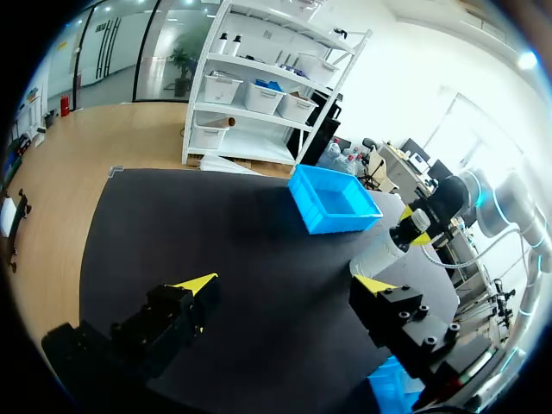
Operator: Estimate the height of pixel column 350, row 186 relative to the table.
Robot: about 1.8 inches
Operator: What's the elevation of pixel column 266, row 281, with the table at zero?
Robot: about 0.0 inches
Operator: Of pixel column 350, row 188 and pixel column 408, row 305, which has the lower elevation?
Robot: pixel column 350, row 188
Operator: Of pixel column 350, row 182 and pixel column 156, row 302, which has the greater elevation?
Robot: pixel column 156, row 302
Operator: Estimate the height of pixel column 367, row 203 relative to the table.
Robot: about 2.4 inches
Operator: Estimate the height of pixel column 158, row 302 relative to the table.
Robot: about 7.6 inches
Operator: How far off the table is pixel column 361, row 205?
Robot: about 1.5 inches
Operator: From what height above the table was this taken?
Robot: about 11.1 inches
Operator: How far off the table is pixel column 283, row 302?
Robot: about 0.0 inches
